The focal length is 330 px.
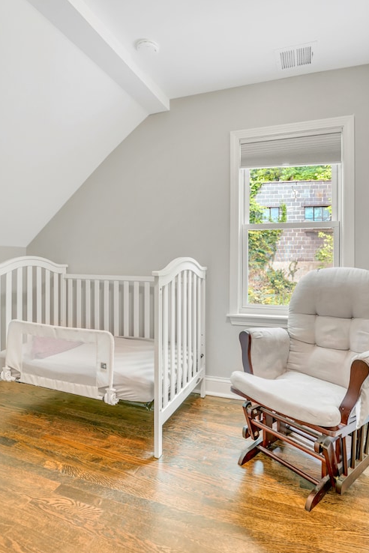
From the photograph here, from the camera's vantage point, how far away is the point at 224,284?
2.60 metres

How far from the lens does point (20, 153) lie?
2.40 m

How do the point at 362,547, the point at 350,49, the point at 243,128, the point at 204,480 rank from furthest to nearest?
1. the point at 243,128
2. the point at 350,49
3. the point at 204,480
4. the point at 362,547

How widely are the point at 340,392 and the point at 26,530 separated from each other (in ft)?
4.92

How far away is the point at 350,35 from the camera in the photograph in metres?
1.96

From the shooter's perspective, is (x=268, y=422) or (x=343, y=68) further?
(x=343, y=68)

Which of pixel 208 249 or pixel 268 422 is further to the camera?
pixel 208 249

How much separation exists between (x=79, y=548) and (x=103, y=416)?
109 centimetres

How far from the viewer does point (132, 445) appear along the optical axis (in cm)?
193

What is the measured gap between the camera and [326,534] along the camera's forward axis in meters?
1.28

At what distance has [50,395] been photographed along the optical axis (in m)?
2.65

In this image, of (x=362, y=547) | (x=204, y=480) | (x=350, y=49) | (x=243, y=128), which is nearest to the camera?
(x=362, y=547)

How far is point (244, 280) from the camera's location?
103 inches

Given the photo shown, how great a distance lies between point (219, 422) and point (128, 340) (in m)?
0.97

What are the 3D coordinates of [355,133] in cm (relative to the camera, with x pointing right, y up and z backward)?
(119, 100, -224)

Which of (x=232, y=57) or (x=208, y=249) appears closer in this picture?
(x=232, y=57)

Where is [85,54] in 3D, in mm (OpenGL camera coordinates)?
(-617, 1386, -2063)

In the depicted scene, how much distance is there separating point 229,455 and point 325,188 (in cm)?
193

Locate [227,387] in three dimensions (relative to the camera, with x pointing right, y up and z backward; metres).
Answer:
(0.34, -0.87, -2.59)

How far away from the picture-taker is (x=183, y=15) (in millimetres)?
1821

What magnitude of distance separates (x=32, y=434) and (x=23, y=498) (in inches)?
23.4

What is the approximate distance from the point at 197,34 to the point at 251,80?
645mm

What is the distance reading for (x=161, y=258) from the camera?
2.80 metres
